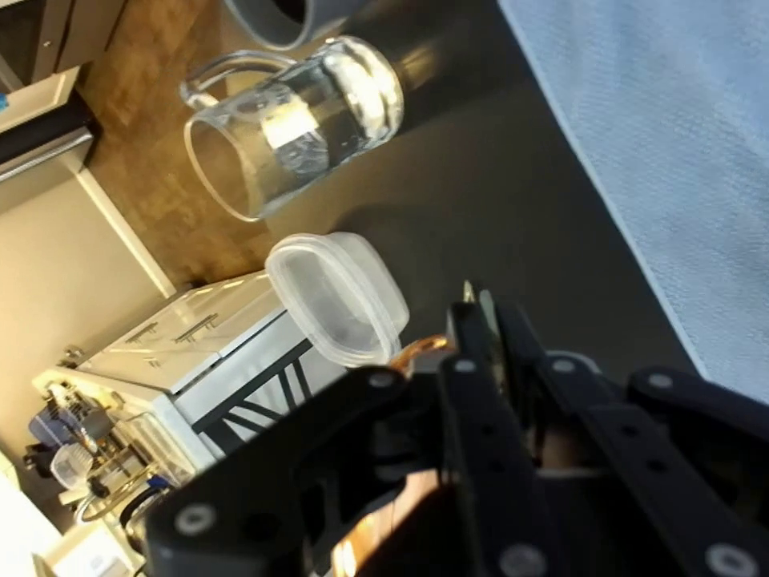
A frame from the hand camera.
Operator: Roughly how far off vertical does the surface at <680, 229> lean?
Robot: 88 degrees
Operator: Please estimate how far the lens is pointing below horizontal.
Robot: 30 degrees
